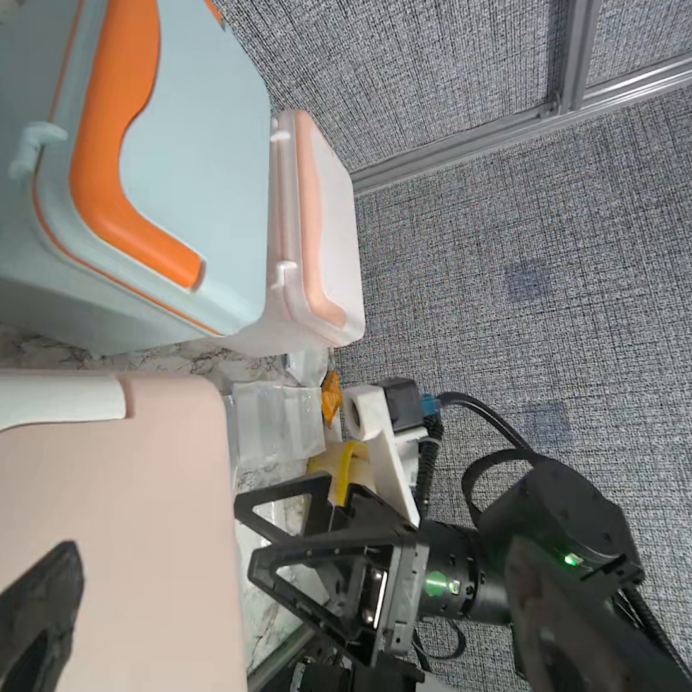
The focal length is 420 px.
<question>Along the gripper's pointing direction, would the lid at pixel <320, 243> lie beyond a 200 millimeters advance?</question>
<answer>Yep</answer>
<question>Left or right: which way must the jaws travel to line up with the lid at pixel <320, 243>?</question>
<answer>right</answer>
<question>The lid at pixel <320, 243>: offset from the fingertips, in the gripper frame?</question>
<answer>35 millimeters to the right, 33 millimeters down, 330 millimeters forward</answer>
